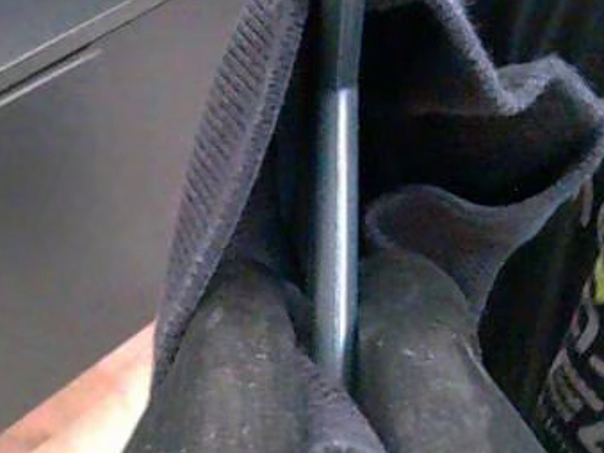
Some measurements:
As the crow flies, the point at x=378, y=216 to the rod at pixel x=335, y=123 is one inch.
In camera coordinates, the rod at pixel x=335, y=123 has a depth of three inches.
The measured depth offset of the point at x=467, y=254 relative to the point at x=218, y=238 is one inch.
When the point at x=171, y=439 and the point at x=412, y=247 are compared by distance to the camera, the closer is the point at x=171, y=439.
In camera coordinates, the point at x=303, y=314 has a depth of three inches.
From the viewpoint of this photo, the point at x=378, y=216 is four inches away.
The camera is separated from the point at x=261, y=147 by three inches.
